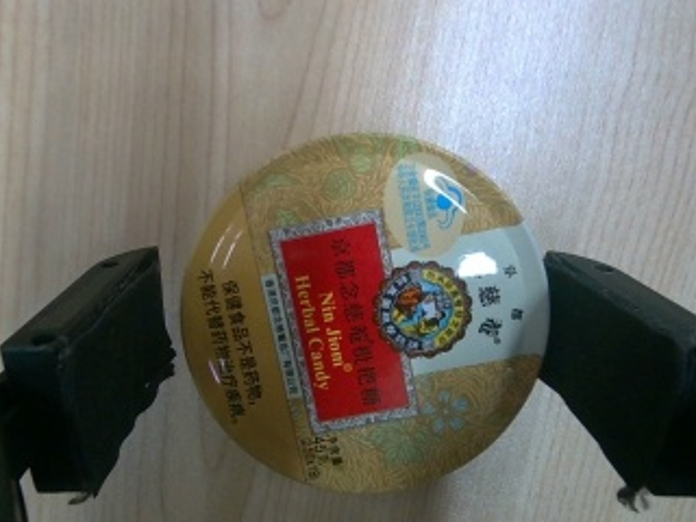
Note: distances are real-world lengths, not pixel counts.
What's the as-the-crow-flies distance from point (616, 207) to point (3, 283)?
Around 5.8 in.

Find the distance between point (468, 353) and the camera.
Around 3.6 in.

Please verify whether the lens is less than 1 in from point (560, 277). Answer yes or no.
No

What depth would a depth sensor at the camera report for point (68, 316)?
2.6 in, roughly.

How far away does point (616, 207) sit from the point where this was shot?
4.4 in, roughly.

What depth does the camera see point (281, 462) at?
Estimated at 3.6 in.

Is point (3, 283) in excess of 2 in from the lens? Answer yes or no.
Yes

